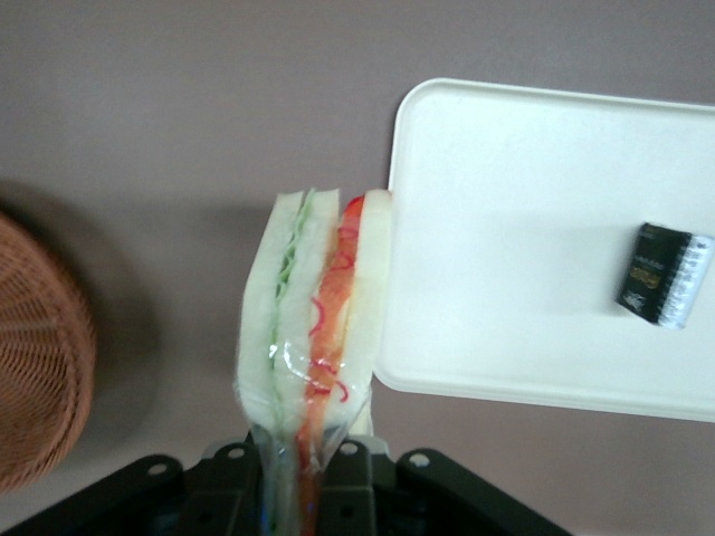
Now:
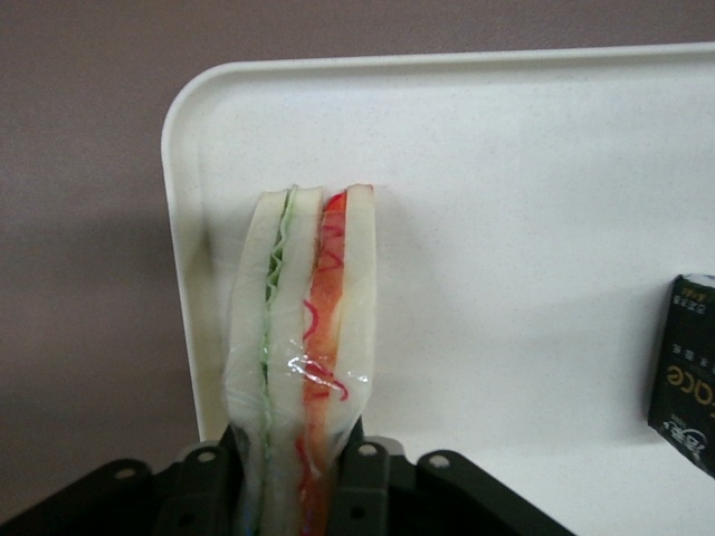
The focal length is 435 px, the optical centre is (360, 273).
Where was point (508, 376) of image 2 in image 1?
[547, 267]
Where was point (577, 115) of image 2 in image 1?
[606, 130]
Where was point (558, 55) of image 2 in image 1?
[601, 98]
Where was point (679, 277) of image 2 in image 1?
[646, 223]
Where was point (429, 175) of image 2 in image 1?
[525, 151]
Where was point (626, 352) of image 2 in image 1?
[612, 261]
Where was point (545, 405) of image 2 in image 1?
[564, 286]
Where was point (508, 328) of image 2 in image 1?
[552, 240]
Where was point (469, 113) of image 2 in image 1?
[551, 121]
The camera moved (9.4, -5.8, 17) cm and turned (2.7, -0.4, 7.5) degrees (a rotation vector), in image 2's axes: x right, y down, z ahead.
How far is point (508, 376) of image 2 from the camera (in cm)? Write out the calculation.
Match in image 1: (547, 267)
Lens distortion: small
Without the rotation = (547, 267) rotated by (-2.7, 0.4, -7.5) degrees = (549, 263)
Shift in y = 263 − 376 = -113 px
Pixels from centre = 263 − 273 = -10 px
Depth = (focal length × move down − pixels from centre × move ahead) ÷ shift = (435 × (-5.8) − (-10) × 17) ÷ (-113) = (-2523 − (-170)) ÷ (-113) = -2353 ÷ (-113) = 20.8 cm
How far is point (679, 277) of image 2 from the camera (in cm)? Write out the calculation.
Match in image 1: (646, 223)
Lens distortion: small
Without the rotation = (646, 223) rotated by (-2.7, 0.4, -7.5) degrees = (641, 206)
Shift in y = 206 − 277 = -71 px
Pixels from centre = 206 − 273 = -67 px
Depth = (focal length × move down − pixels from centre × move ahead) ÷ shift = (435 × (-5.8) − (-67) × 17) ÷ (-71) = (-2523 − (-1139)) ÷ (-71) = -1384 ÷ (-71) = 19.5 cm
